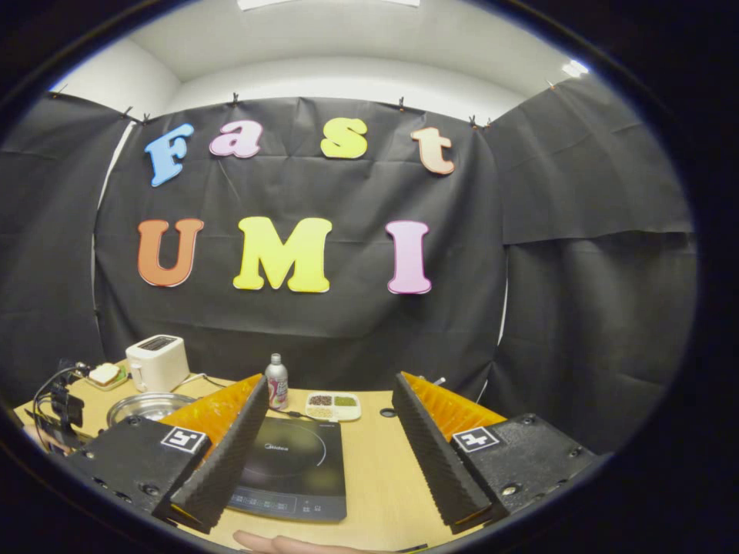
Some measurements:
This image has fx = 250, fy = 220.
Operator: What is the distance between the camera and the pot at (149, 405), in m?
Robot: 0.354 metres.
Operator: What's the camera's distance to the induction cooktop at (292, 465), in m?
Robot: 0.312 metres.
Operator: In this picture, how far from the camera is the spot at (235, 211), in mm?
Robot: 847 millimetres.
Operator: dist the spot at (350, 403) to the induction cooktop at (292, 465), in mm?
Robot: 357 millimetres.
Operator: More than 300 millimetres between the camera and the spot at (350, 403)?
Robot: Yes.
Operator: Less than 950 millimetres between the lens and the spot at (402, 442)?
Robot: Yes.
